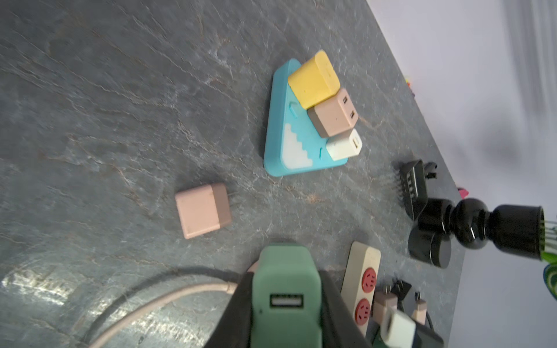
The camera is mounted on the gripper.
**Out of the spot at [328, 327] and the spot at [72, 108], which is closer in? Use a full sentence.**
Between the spot at [72, 108] and the spot at [328, 327], the nearer to the camera turns out to be the spot at [328, 327].

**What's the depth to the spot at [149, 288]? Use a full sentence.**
The camera sees the spot at [149, 288] at a depth of 18.1 cm.

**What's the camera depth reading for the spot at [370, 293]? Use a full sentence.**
Seen from the camera, the spot at [370, 293] lies at a depth of 31.4 cm.

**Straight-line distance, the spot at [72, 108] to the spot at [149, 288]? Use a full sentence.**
The real-world distance between the spot at [72, 108] and the spot at [149, 288] is approximately 15.8 cm.

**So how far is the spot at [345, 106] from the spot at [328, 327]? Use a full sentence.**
The distance separating the spot at [345, 106] and the spot at [328, 327] is roughly 19.4 cm.

